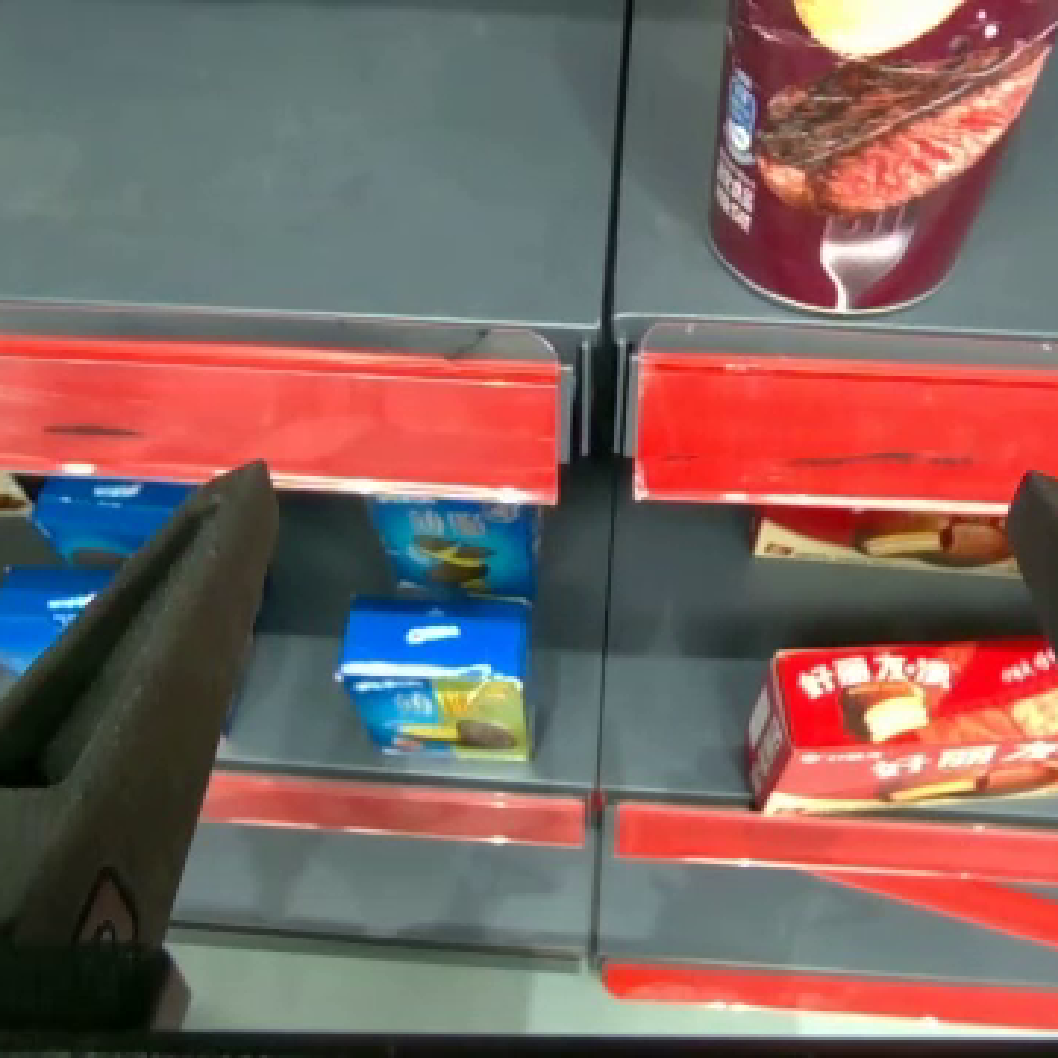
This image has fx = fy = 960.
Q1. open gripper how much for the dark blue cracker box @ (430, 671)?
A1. Close to 92 millimeters.

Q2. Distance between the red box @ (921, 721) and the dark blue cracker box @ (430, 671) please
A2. I get 244 millimeters.

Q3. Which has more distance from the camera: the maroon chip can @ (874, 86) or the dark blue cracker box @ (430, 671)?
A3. The dark blue cracker box is farther.

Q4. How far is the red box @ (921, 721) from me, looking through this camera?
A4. It's about 476 millimeters away.

